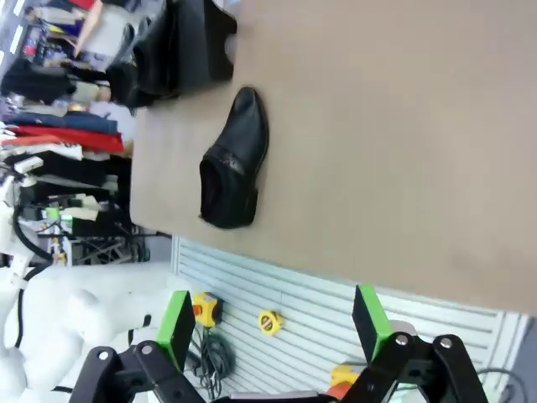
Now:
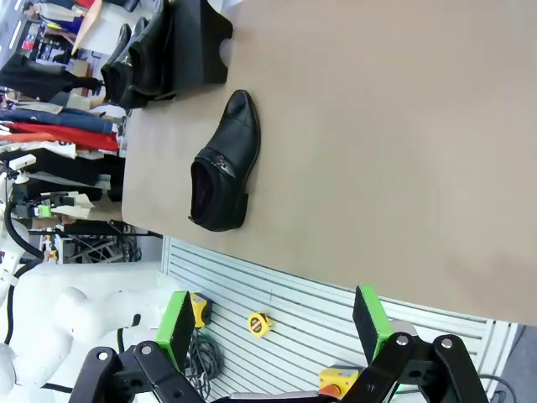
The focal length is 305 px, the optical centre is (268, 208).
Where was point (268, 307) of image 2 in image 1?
[279, 305]
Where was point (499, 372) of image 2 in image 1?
[510, 365]
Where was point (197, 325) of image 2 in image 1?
[207, 324]
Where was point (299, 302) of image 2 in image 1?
[310, 300]
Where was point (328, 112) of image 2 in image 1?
[336, 106]
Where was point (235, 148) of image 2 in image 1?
[243, 145]
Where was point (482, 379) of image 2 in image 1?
[493, 373]
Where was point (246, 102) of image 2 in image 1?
[253, 98]
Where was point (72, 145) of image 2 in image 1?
[78, 147]
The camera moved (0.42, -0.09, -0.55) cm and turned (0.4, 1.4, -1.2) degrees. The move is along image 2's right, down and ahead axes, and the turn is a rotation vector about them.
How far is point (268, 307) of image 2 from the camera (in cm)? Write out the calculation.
Match in image 1: (279, 305)
Lens distortion: small
Corrected for the turn = (279, 305) rotated by (-0.4, -1.4, 1.2) degrees = (270, 307)
Shift in x = 270 - 268 = 2 px, too small to triangulate
Estimated depth ≈ 71.9 cm
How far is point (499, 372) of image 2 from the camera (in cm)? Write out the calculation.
Match in image 1: (510, 365)
Lens distortion: too large to triangulate
Estimated depth ≈ 35.9 cm
